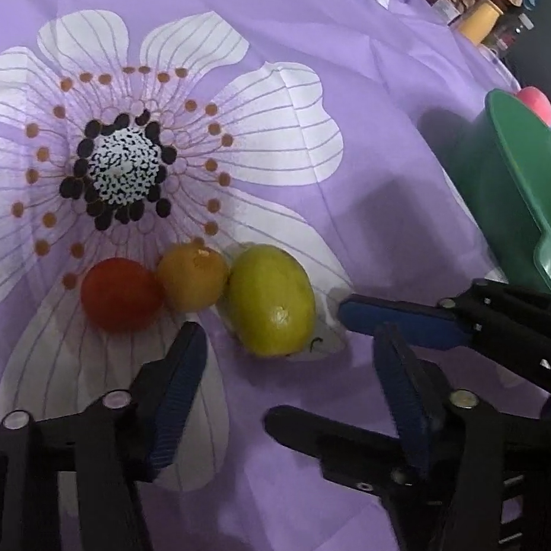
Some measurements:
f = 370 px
toward the green bowl located at <537, 211>, the camera-relative depth direction for the purple flowered cloth located at <45, 96>: farther
The horizontal direction the purple flowered cloth located at <45, 96> must move in the image to reach the green bowl located at <537, 211> is right.
Toward the larger green-yellow fruit located at <270, 297>, the purple flowered cloth located at <45, 96> must move in the image in this vertical direction: down.
